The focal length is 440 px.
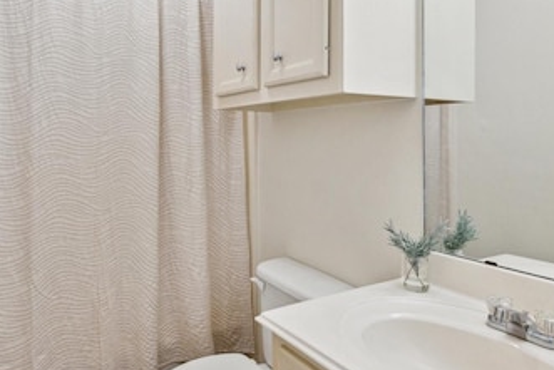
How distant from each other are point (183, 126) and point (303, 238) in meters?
0.73

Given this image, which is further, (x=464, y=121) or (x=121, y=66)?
(x=121, y=66)

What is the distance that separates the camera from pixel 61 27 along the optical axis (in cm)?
161

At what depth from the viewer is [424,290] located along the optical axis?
49.7 inches

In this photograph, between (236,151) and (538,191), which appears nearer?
(538,191)

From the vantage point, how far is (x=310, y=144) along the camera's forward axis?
5.69ft

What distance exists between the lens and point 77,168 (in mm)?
1700

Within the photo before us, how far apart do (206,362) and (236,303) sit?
53 cm

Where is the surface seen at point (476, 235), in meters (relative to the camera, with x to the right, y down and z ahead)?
(0.50, 0.12, 1.23)

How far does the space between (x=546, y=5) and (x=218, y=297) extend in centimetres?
172

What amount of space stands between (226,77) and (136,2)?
62 cm

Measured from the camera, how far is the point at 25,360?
1.66 metres

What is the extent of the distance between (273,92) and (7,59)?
3.41 ft

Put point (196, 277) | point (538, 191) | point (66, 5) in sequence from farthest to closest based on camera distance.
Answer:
1. point (196, 277)
2. point (66, 5)
3. point (538, 191)

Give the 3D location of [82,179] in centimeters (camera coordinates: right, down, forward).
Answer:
(-80, -2, 172)

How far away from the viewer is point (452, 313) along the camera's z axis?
113cm

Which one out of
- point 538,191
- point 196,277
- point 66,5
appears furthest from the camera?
point 196,277

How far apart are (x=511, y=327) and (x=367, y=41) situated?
2.40ft

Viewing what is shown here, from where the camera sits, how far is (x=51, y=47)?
62.8 inches

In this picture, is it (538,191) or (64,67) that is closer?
(538,191)

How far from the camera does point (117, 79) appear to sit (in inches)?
69.3

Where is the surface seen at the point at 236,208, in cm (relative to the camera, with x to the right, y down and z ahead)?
(-21, 10, 214)

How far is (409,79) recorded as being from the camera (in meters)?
1.27
